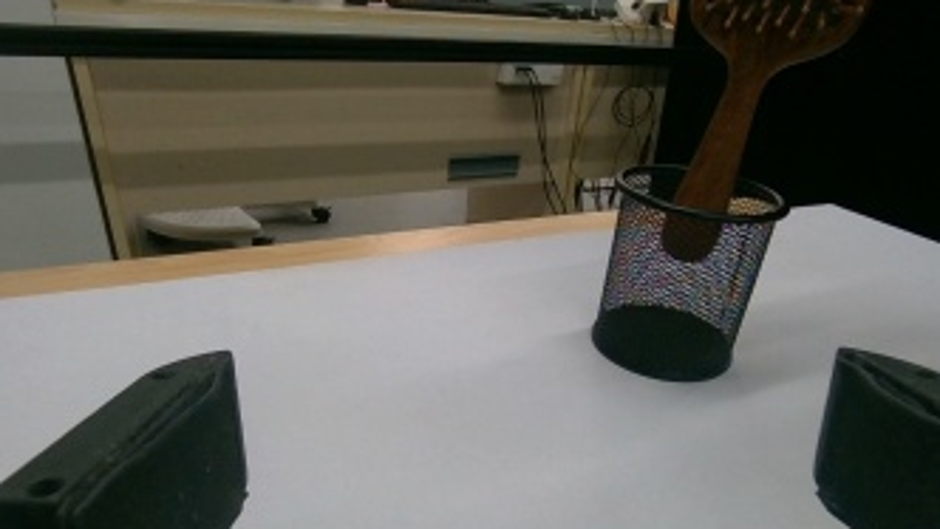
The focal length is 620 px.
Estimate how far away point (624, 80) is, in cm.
167.1
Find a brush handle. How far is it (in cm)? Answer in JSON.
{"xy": [709, 182], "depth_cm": 33.4}
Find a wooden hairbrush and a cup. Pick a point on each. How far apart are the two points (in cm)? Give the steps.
Wooden hairbrush: at (768, 32), depth ≈ 29.9 cm
Cup: at (675, 301), depth ≈ 32.1 cm
Offset across the image ≈ 13.7 cm
Depth offset = 32.1 − 29.9 = 2.2 cm
Straight-line distance = √(offset across the image² + depth offset²) = √(13.7² + 2.2²) = 13.9 cm
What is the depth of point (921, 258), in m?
0.54
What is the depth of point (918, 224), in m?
1.10
